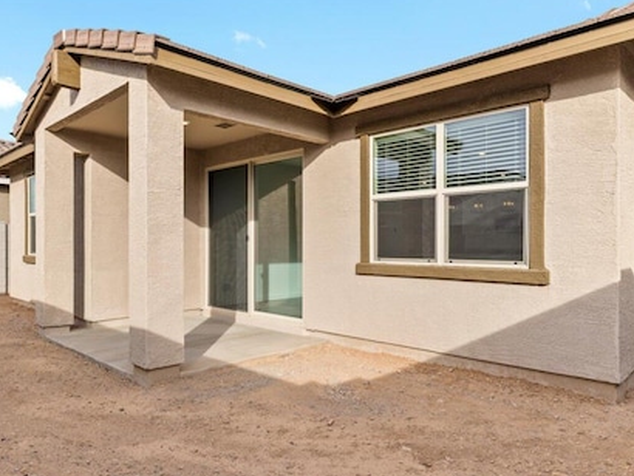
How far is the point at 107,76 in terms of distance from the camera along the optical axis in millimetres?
5289

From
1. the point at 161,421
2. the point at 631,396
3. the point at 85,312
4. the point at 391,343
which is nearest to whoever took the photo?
the point at 161,421

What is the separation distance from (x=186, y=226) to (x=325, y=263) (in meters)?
2.91

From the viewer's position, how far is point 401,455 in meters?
3.18

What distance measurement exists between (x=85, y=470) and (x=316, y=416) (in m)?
1.76

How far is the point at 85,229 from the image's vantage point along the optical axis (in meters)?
7.64

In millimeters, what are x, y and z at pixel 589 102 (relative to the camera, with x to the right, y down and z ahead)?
(2539, -1254, 4404)

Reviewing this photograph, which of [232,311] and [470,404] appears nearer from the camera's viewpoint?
[470,404]

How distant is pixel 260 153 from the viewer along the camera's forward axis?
23.9ft

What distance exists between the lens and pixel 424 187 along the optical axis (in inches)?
218

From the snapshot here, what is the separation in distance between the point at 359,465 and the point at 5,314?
8.73 meters

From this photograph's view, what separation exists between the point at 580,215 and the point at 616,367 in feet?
4.64

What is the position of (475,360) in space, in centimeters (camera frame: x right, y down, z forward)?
(174, 136, 513)

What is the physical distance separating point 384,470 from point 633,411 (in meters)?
2.62

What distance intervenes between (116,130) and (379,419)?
19.4 ft

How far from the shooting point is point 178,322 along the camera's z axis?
4857 millimetres

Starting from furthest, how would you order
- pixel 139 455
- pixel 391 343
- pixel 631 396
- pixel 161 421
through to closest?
pixel 391 343 → pixel 631 396 → pixel 161 421 → pixel 139 455

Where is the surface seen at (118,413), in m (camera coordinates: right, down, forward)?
(-1.71, 1.51, 4.00)

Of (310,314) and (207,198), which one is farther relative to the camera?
(207,198)

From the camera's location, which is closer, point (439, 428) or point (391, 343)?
point (439, 428)

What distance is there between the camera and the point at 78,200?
770cm

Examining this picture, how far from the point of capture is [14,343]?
21.4ft

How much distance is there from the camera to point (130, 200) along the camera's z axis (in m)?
4.82
